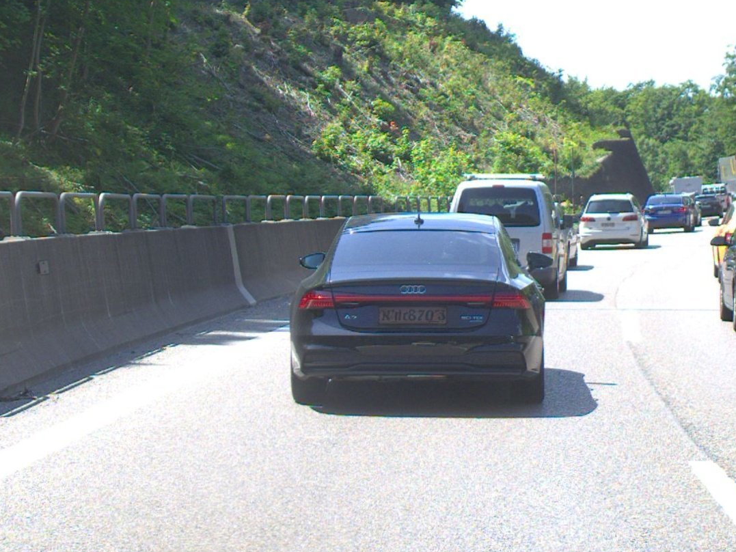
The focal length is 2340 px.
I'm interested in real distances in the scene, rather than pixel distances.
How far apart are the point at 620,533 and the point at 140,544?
2.15m

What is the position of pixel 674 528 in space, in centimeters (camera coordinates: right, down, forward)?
(141, 115, 1078)

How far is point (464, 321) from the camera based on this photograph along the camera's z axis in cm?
1612

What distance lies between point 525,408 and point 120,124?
6081 cm

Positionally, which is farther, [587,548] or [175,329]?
[175,329]

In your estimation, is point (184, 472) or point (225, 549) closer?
point (225, 549)

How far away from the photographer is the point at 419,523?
1082 centimetres

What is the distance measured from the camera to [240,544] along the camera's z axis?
1028cm

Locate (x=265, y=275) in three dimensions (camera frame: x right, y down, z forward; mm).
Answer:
(-1437, -5, 32881)

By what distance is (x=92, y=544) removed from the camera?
33.7ft

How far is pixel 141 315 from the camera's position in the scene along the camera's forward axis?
78.7ft

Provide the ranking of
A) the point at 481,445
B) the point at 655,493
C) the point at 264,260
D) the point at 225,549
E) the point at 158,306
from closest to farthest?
1. the point at 225,549
2. the point at 655,493
3. the point at 481,445
4. the point at 158,306
5. the point at 264,260

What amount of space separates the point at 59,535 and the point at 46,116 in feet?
220

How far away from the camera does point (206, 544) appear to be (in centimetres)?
1019

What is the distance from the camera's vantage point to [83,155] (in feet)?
255

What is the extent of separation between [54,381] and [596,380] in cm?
450

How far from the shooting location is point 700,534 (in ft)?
34.7

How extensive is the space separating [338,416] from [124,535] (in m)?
6.07

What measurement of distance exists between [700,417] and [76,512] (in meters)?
6.24

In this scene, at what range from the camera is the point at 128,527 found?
10.7 m

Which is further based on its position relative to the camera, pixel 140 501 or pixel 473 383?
pixel 473 383

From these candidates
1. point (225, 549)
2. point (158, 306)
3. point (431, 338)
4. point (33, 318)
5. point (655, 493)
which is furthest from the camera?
point (158, 306)

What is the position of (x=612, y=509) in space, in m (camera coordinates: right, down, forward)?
(1.19, 1.12, 11.39)
